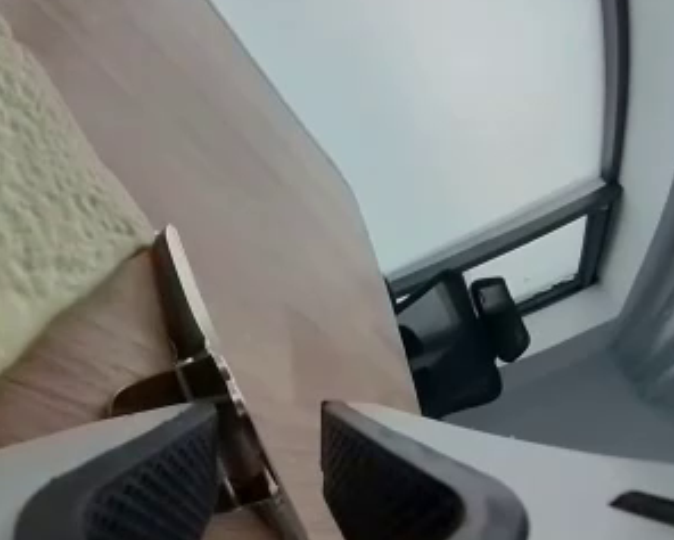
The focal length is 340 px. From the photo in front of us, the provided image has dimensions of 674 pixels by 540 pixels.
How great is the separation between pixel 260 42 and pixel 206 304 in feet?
2.870

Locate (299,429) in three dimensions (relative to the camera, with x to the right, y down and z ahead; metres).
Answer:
(-0.021, 0.101, 0.208)

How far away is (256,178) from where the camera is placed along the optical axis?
0.963 ft

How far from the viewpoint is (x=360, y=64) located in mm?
884

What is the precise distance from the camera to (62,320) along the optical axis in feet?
0.300

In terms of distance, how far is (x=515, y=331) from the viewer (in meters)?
1.336

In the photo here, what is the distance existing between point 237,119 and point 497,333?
4.366ft

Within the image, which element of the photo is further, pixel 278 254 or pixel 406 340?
pixel 406 340

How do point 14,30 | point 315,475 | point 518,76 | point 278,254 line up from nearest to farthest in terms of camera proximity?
point 14,30 < point 315,475 < point 278,254 < point 518,76

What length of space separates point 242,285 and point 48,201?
0.134 meters

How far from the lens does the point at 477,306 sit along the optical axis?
4.626 feet

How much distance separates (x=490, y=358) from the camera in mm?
1316

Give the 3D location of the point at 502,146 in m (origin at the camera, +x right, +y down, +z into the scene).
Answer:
(0.630, -0.444, 1.214)

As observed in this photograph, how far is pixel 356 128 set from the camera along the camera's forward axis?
104.9 centimetres

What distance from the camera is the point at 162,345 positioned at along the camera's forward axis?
131 mm

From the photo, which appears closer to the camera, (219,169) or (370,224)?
(219,169)

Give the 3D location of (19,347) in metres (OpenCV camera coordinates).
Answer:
(-0.077, 0.022, 0.063)

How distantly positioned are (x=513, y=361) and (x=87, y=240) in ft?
4.910

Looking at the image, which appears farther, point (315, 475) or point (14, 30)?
point (315, 475)

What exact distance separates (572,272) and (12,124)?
249.1 centimetres

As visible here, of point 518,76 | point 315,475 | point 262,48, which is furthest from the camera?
point 518,76

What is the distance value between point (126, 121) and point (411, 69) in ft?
3.209

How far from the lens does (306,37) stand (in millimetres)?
790
